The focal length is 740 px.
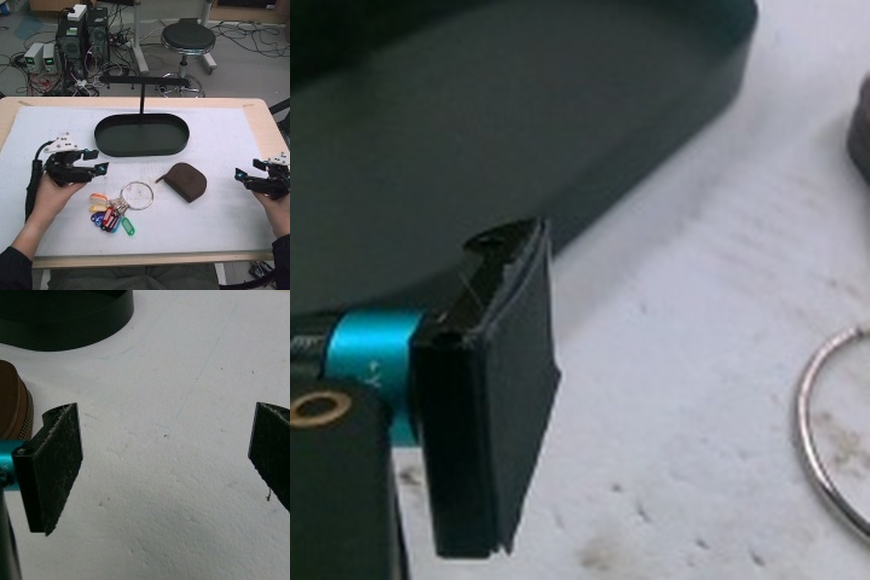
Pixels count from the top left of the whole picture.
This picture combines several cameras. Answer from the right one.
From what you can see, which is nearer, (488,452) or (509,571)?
(488,452)

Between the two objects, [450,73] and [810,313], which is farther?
[450,73]

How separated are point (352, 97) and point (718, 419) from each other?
19.4 cm

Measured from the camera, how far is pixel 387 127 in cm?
28.7

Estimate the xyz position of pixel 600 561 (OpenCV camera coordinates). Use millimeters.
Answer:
(5, 65, 178)

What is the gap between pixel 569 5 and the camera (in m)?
0.367

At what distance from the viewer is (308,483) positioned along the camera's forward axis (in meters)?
0.062

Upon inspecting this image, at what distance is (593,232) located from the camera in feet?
0.837

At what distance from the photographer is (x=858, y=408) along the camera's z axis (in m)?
0.210

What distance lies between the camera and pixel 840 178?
0.286 meters

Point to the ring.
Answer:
(813,422)

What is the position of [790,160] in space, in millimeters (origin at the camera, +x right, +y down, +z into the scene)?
(86, -53, 292)

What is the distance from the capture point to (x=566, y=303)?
233 millimetres

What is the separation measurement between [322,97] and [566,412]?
172mm

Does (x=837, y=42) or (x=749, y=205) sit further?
(x=837, y=42)

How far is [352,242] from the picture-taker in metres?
0.244

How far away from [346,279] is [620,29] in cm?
19.5

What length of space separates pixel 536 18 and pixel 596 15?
3.1 cm
